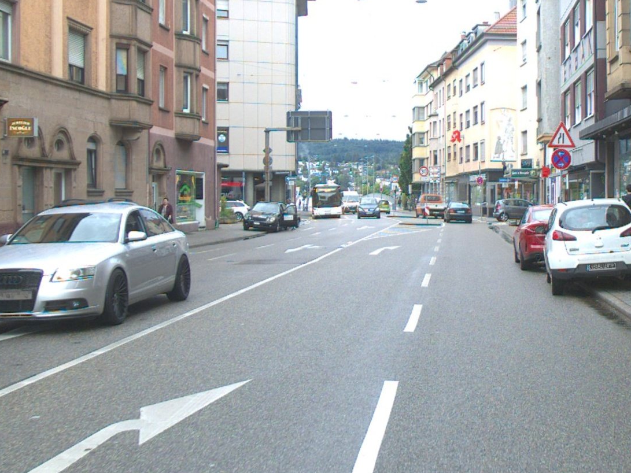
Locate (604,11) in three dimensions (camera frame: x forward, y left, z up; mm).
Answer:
(28589, -9113, 6745)

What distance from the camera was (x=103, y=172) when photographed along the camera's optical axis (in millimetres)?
32666

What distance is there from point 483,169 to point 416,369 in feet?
235

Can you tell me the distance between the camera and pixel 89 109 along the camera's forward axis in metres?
31.3

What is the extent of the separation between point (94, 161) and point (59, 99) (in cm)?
393

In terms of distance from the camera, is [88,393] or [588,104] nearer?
[88,393]

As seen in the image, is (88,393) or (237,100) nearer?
(88,393)

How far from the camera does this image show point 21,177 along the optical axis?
26487 millimetres

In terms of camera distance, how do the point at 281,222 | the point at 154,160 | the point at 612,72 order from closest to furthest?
the point at 612,72 → the point at 154,160 → the point at 281,222

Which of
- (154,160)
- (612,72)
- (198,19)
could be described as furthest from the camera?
(198,19)

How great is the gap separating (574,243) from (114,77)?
21793mm

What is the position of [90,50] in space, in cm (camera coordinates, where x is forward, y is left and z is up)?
(3143, 744, 591)

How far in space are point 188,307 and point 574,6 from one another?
1024 inches

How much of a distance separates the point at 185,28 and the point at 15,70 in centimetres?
1753

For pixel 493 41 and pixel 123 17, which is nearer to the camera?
pixel 123 17

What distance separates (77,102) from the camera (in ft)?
99.3

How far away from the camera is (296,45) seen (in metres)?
73.8

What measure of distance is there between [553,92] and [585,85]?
36.7 ft

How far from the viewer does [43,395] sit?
297 inches

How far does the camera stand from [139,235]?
41.0ft

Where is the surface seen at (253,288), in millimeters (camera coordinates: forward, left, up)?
(16768, 1095, -867)

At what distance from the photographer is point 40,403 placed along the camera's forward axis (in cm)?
719

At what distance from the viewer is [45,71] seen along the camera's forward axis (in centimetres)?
2803
